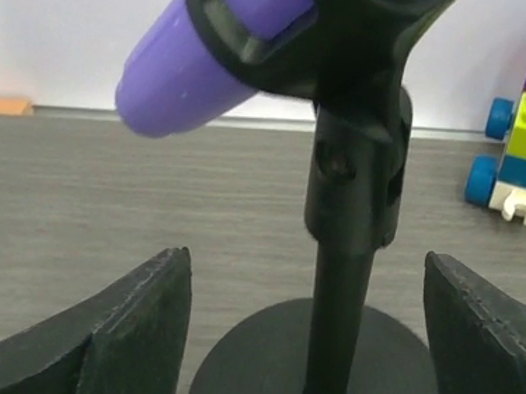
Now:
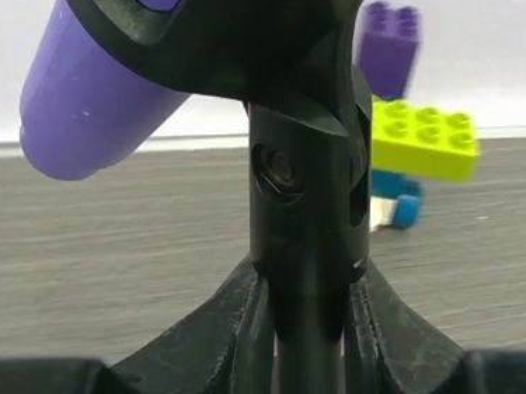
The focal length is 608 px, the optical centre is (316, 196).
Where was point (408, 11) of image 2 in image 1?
out of view
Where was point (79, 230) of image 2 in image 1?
[259, 192]
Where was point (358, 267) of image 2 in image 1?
on the gripper
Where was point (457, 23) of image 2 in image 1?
out of view
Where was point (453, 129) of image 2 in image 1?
out of view
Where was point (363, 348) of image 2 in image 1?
on the gripper
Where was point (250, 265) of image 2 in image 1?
on the gripper
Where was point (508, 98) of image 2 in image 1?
out of view
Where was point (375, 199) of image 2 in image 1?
out of view
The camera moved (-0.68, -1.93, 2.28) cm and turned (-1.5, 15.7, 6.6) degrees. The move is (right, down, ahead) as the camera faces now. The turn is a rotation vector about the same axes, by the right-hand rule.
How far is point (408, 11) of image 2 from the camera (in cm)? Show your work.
Same point in image 1: out of view, so can't triangulate
Depth ≈ 33.6 cm
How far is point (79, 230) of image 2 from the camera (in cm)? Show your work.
Same point in image 1: (259, 192)
Lens distortion: small
Without the rotation = (259, 192) rotated by (1.5, -15.7, -6.6) degrees = (81, 192)
Parallax in y = 192 − 230 = -38 px
Pixels from centre = 192 − 196 = -4 px
Depth = (focal length × move down − pixels from centre × move ahead) ÷ parallax = (608 × (-1.93) − (-4) × 2.28) ÷ (-38) = (-1173.44 − (-9.12)) ÷ (-38) = -1164.32 ÷ (-38) = 30.6 cm
